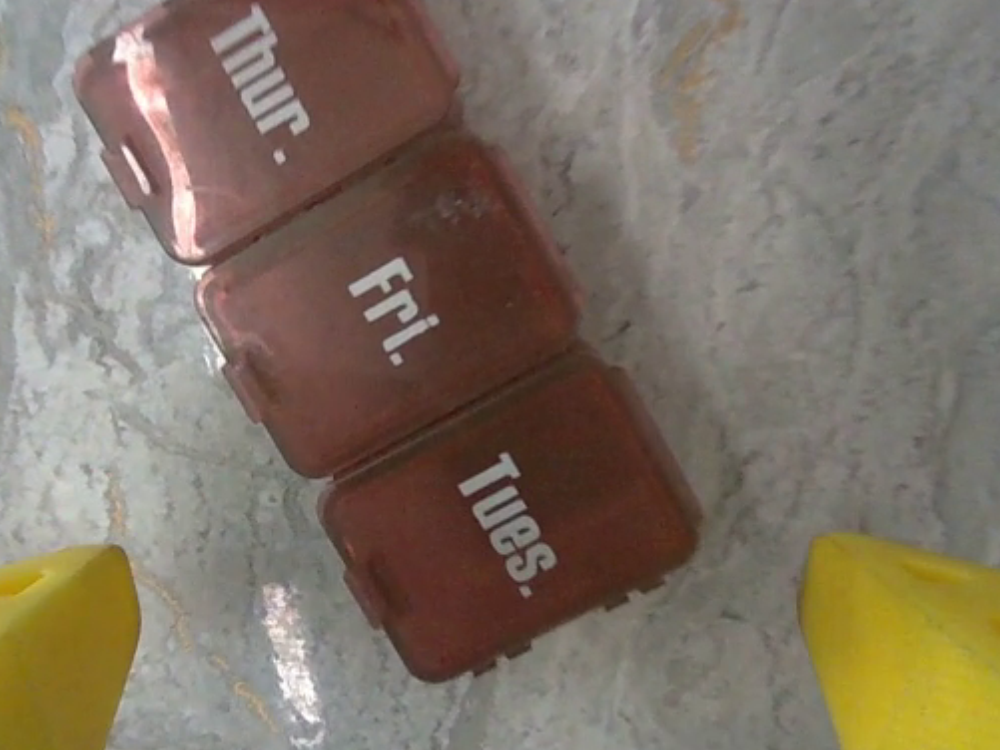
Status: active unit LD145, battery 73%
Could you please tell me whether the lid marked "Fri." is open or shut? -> The lid marked "Fri." is shut.
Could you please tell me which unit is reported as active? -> LD145
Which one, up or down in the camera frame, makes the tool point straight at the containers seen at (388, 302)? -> up
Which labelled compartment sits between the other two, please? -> The "Fri." compartment
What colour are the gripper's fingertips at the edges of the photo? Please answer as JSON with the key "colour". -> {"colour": "yellow"}
